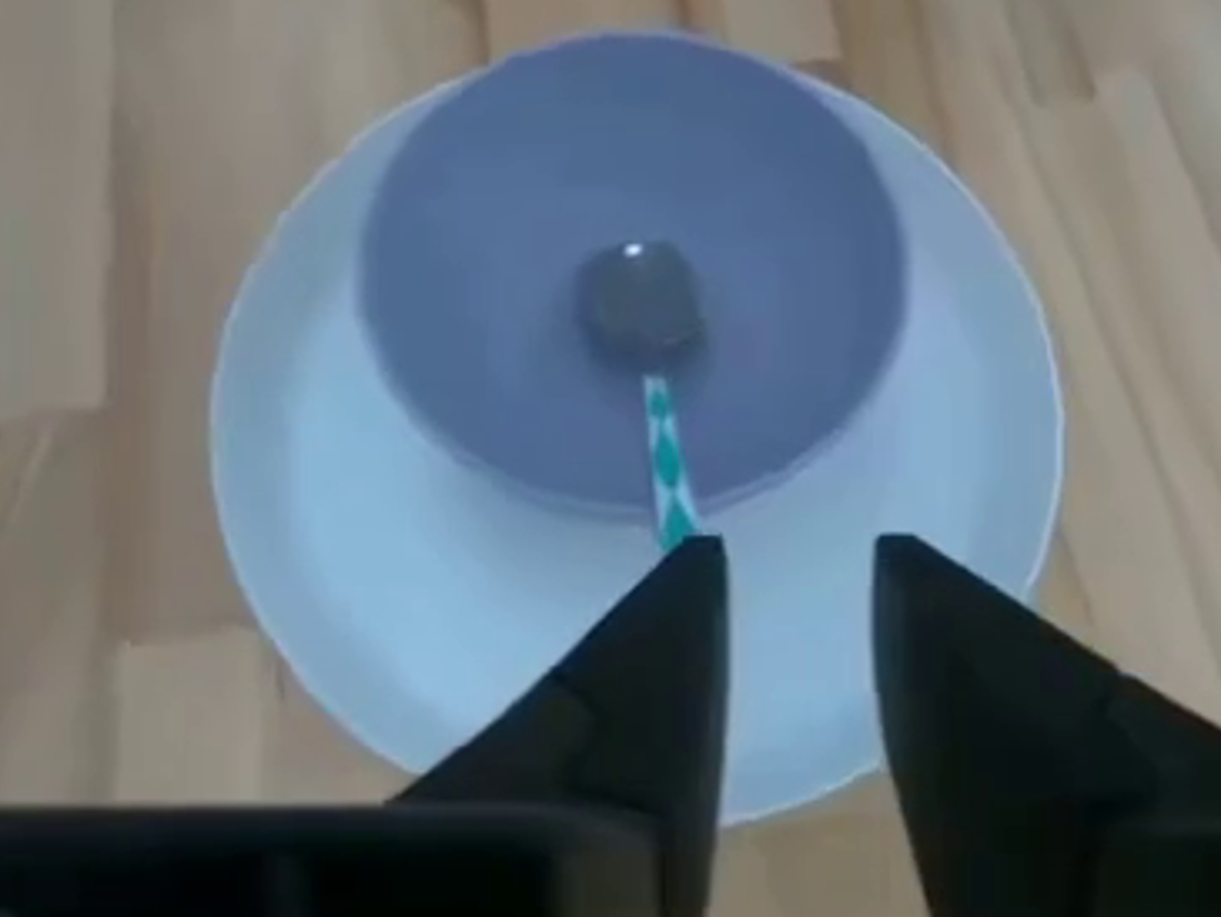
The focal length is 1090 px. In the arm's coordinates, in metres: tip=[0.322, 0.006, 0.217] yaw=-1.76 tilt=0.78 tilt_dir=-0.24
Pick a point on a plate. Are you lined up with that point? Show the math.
Plate: at (322, 537)
Spot straight below the gripper: (710, 771)
Gap right in the image ~ -0.119 m
Gap up in the image ~ 0.065 m
Image right, in the arm's axes = (cos(yaw), sin(yaw)) = (cos(-1.76), sin(-1.76)) = (-0.188, -0.982)
Image up, in the arm's axes = (-sin(yaw), cos(yaw)) = (0.982, -0.188)
Move = gap right * image right + gap up * image up = -0.119 * (-0.188, -0.982) + 0.065 * (0.982, -0.188) = (0.086, 0.105) m
Goal = tip + move = (0.322, 0.006) + (0.086, 0.105) = (0.408, 0.111) m
Length of the move = sqrt(0.086**2 + 0.105**2) = 0.136 m
Lined up (within 0.02 m)? 0.136 >= 0.02, so no
